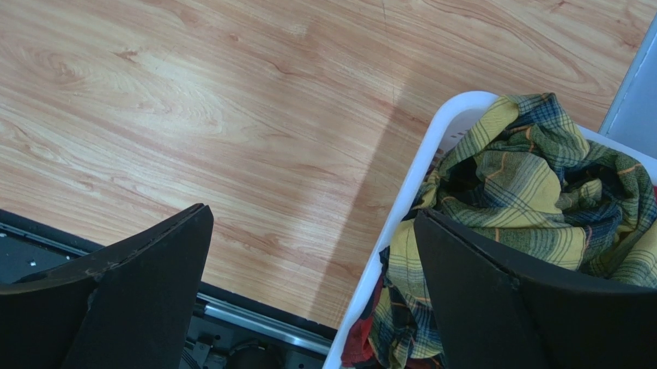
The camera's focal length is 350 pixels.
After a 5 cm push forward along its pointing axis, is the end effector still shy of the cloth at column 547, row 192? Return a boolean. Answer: true
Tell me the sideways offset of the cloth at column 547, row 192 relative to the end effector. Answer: 16.6 cm to the right
